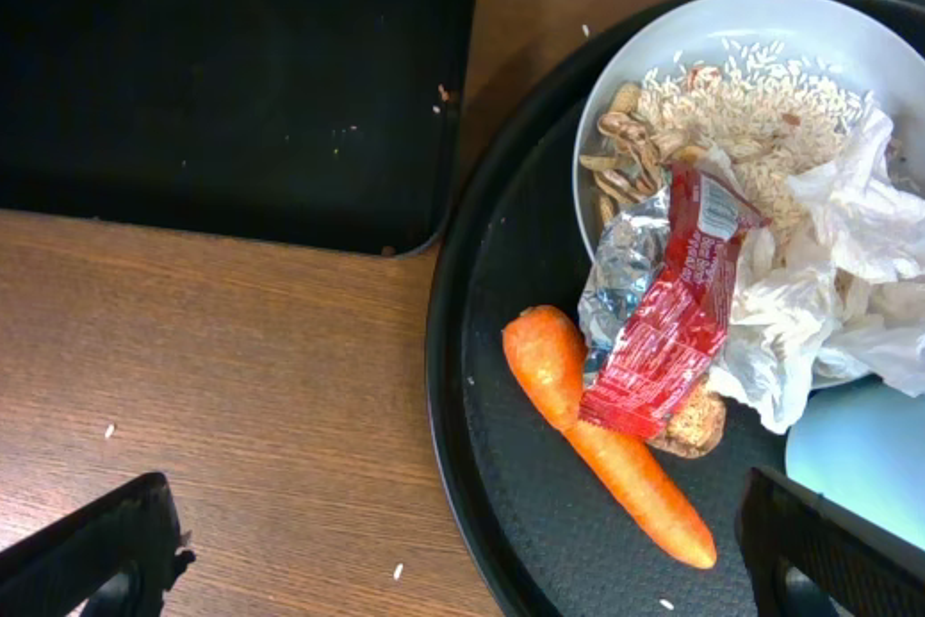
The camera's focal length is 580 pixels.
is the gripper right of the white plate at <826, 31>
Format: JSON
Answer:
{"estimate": false}
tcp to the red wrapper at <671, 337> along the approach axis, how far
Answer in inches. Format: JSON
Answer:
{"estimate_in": 4.4}
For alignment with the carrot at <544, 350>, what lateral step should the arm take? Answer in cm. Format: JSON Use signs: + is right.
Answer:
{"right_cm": 3.4}
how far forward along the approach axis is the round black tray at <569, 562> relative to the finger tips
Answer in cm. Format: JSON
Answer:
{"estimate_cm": 10.7}
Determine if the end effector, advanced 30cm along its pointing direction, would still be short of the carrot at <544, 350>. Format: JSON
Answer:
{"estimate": false}
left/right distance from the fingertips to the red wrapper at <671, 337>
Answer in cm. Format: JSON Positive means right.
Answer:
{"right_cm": 7.6}
